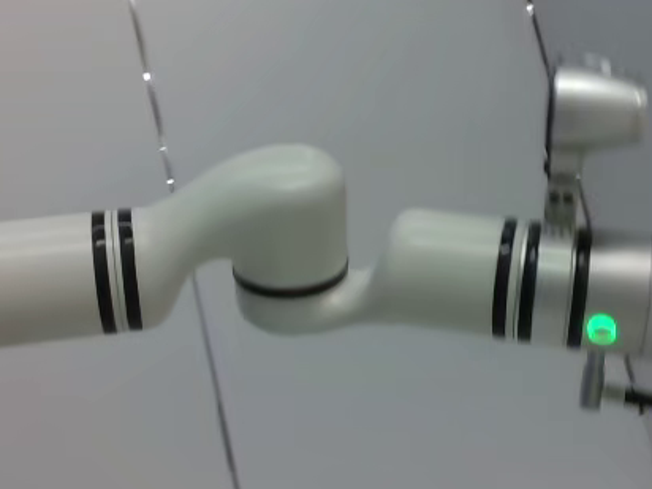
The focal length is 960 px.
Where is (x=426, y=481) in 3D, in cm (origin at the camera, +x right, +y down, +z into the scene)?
(9.3, 21.8, 88.4)

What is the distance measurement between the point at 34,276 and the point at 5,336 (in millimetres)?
34

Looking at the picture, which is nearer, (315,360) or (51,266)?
(51,266)

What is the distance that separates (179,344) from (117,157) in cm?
17.5

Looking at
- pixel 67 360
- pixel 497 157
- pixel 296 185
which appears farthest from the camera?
pixel 497 157

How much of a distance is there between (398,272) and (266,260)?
0.06 m

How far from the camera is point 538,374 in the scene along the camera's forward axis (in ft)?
3.02

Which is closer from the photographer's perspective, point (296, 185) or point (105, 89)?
point (296, 185)

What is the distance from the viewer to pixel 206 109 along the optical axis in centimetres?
89.6

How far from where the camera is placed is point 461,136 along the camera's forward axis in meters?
0.94

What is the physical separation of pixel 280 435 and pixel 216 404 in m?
0.06

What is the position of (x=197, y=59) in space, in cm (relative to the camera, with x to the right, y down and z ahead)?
(-11.9, -17.2, 90.2)

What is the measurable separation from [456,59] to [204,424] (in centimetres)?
42.9

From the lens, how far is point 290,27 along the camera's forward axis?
92.5 cm

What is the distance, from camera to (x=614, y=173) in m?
0.90

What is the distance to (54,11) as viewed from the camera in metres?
0.88

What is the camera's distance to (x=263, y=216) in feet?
1.49

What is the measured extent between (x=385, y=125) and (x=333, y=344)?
21.8 centimetres

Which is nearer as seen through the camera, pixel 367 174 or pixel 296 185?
pixel 296 185

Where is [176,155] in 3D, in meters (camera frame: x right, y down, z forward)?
(-0.135, -0.081, 0.884)

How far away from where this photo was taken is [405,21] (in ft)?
3.12

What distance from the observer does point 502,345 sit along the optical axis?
91.8 centimetres

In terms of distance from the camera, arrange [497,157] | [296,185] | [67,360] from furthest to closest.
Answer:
1. [497,157]
2. [67,360]
3. [296,185]
